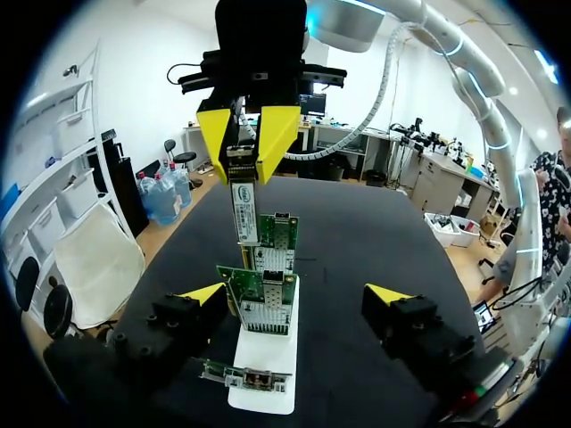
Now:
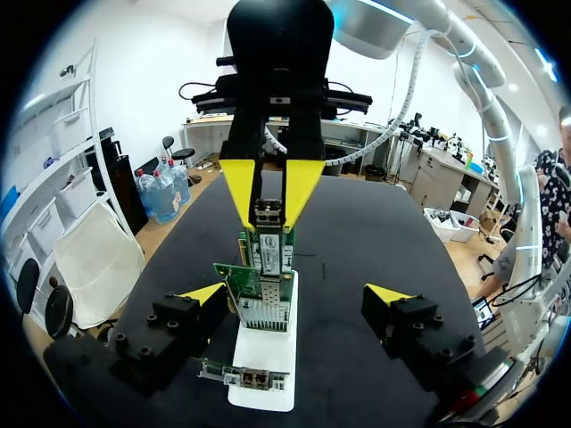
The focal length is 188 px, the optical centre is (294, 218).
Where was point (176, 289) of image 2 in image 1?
[176, 290]
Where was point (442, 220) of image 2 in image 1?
[442, 225]
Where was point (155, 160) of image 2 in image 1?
[157, 163]
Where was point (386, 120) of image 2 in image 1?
[387, 126]
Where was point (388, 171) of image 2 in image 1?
[389, 176]
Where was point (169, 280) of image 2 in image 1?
[171, 282]
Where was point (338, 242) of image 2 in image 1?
[339, 246]
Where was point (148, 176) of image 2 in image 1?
[149, 179]
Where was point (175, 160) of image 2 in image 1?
[176, 163]
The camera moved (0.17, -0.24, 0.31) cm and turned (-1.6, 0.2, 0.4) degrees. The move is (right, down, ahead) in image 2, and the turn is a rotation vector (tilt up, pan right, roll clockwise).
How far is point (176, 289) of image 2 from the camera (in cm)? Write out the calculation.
Match in image 1: (176, 290)
Lens distortion: too large to triangulate
Depth by eye ≈ 26.0 cm
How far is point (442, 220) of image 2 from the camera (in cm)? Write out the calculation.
Match in image 1: (442, 225)
Lens distortion: too large to triangulate
Depth by eye ≈ 147.4 cm
